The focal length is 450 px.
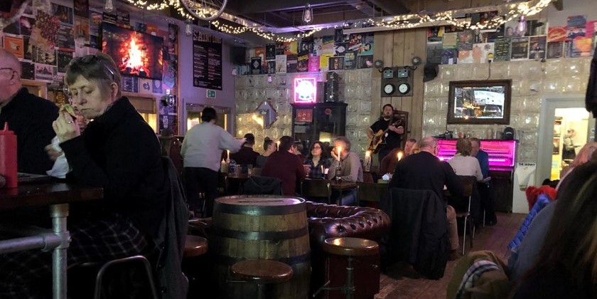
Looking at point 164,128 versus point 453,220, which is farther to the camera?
point 164,128

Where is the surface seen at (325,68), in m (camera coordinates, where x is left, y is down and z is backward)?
(-0.62, -1.82, -10.20)

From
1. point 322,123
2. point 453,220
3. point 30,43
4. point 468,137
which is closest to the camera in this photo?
point 453,220

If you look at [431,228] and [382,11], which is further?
[382,11]

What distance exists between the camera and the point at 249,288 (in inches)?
102

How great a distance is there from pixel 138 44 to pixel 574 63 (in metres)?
7.87

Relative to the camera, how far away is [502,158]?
26.5 ft

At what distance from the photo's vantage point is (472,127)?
8.62 m

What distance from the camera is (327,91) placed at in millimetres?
9867

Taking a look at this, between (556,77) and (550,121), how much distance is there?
2.57ft

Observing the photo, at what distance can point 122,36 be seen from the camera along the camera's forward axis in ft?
27.1

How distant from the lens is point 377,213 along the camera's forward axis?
371 centimetres

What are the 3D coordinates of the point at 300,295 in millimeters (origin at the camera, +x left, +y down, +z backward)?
(-15, 866, -2699)

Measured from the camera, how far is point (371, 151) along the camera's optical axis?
28.7 ft

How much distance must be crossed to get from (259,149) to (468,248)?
6.50 m

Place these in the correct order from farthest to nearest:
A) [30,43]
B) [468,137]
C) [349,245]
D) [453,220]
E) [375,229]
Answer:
[468,137] → [30,43] → [453,220] → [375,229] → [349,245]

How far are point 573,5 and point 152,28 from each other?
25.5 ft

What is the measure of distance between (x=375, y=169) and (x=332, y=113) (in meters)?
2.22

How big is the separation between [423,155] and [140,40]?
629 centimetres

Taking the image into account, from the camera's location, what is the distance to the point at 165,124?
9281mm

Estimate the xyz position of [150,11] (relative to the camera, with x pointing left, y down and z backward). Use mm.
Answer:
(2716, -2534, -8305)

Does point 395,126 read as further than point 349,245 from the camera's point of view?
Yes

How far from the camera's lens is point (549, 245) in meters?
1.13
